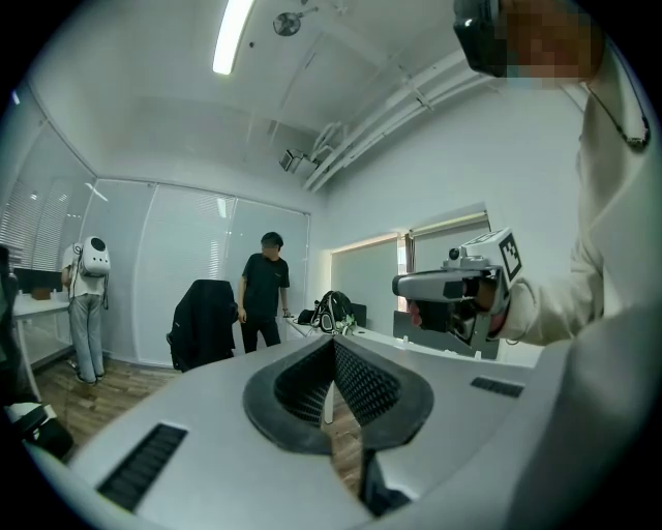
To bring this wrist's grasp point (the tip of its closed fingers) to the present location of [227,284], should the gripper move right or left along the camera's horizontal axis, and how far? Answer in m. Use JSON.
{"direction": "left", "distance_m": 0.821}

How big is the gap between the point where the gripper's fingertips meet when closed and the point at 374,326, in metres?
1.723

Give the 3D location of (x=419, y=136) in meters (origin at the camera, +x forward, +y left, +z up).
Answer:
(1.161, -0.897, 1.261)

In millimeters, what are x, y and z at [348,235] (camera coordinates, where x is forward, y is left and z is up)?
(1974, -242, 349)

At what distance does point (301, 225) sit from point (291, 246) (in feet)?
1.244

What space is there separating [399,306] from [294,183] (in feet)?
7.334

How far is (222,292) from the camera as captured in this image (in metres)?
1.046

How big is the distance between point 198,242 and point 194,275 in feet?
1.282

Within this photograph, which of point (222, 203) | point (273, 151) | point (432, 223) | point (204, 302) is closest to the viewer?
point (204, 302)

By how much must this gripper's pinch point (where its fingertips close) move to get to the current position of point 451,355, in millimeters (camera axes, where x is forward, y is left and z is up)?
(624, -755, -529)

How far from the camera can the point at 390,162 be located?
1.470 meters

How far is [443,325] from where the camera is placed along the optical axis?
0.183 meters

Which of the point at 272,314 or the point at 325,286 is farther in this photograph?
the point at 325,286

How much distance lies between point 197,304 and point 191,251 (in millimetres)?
1011

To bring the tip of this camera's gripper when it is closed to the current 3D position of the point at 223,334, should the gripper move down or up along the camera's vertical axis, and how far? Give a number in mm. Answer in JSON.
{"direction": "down", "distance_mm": 502}

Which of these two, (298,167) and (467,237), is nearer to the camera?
(467,237)

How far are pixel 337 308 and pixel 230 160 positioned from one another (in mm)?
2325

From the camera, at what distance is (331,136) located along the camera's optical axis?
158.8 centimetres

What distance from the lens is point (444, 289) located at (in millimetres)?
149

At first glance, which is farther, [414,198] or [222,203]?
[222,203]

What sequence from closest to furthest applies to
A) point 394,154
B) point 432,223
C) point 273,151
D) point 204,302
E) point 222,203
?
point 204,302
point 432,223
point 394,154
point 222,203
point 273,151

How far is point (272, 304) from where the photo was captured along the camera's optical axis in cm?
155.8

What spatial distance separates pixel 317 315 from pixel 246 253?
120.3 centimetres

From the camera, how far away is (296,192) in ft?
7.392

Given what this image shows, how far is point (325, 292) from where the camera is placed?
2.411 m

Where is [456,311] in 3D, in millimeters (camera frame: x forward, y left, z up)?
(178, -180, -69)

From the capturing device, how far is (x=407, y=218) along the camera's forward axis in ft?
4.224
